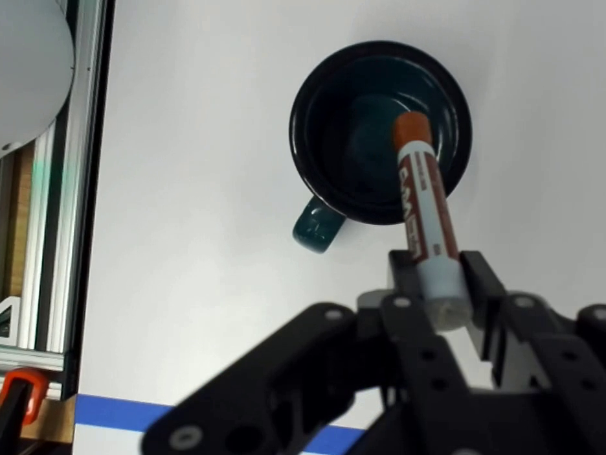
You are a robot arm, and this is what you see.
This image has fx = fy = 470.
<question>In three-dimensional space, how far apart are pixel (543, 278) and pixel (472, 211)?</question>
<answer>Around 75mm.</answer>
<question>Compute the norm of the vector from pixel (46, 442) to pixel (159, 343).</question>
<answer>Around 132mm.</answer>
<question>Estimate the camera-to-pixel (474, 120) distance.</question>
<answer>Around 344mm.</answer>
